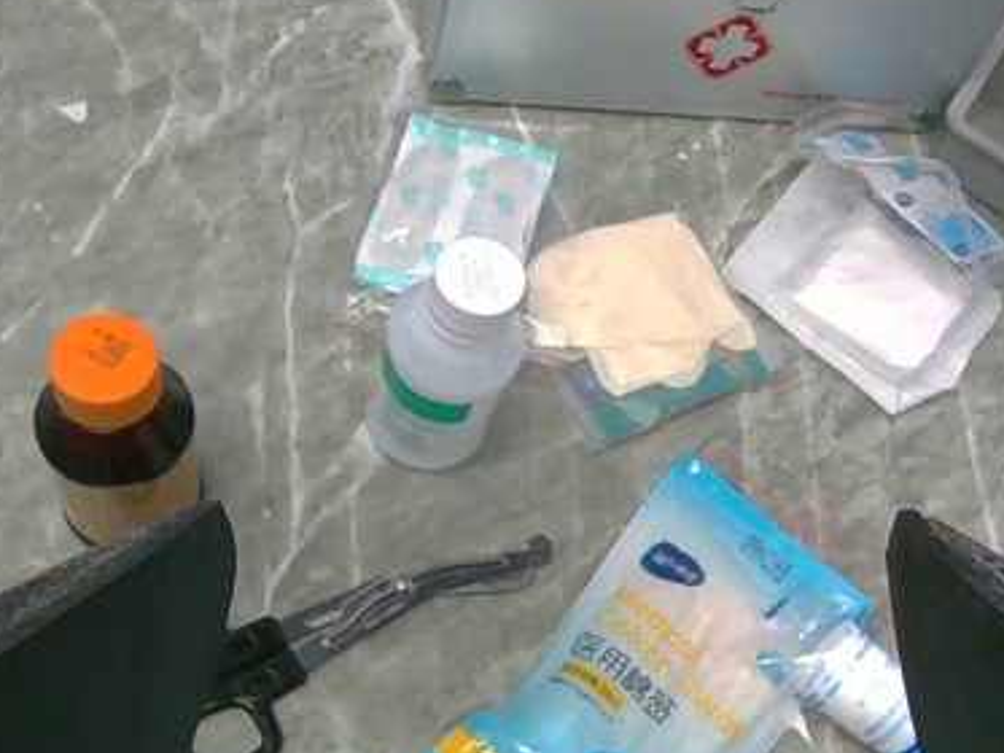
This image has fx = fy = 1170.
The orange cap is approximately 2.9 centimeters in width.
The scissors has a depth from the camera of 38.2 centimeters.
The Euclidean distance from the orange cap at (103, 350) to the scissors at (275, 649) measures 12.0 centimeters.
